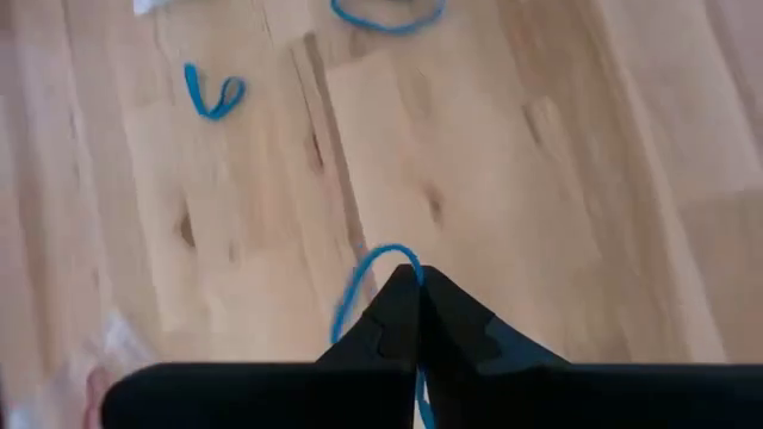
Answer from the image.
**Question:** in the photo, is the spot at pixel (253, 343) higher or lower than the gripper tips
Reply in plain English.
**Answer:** In the photo, the spot at pixel (253, 343) appears lower than the gripper tips.

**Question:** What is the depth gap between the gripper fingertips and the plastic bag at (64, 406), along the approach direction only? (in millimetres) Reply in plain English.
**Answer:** Counting only the direction the gripper points, the plastic bag at (64, 406) is ahead of the jaw tips by 139 mm.

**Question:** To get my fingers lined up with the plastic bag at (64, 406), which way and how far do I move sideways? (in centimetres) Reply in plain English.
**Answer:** Centering the tool tip on the plastic bag at (64, 406) calls for a sideways translation of 26.7 cm left.

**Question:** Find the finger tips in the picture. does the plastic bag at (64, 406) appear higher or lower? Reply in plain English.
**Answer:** In the picture, the plastic bag at (64, 406) appears lower than the finger tips.

